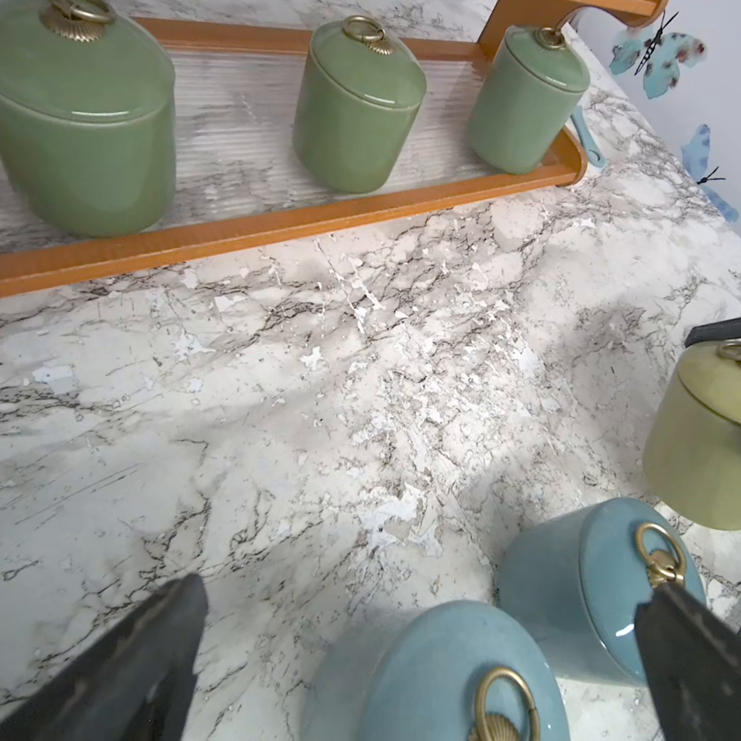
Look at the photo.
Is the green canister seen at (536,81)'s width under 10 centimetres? Yes
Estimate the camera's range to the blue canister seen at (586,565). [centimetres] ~20.4 centimetres
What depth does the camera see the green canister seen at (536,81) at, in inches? ~14.1 inches
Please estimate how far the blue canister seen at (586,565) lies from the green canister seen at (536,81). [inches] ~12.5 inches
